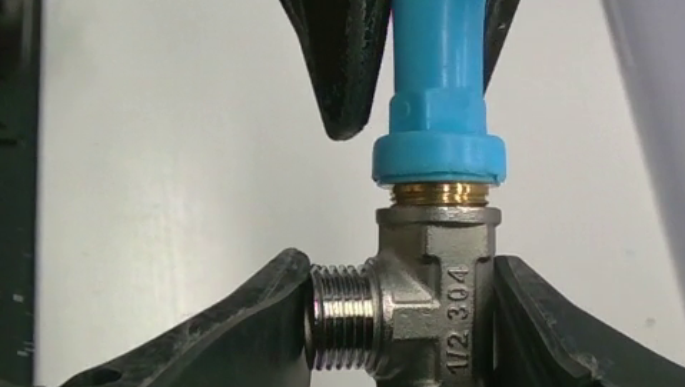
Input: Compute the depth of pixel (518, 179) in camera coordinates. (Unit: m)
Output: Looks like 0.674 m.
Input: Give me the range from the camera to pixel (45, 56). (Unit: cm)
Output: It's 51.1 cm away.
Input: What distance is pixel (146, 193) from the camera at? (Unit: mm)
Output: Pixel (146, 193) sits about 508 mm away.
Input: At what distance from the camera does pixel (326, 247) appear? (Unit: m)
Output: Depth: 0.555 m.
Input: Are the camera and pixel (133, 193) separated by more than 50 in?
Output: No
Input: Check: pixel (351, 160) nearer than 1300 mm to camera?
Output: Yes
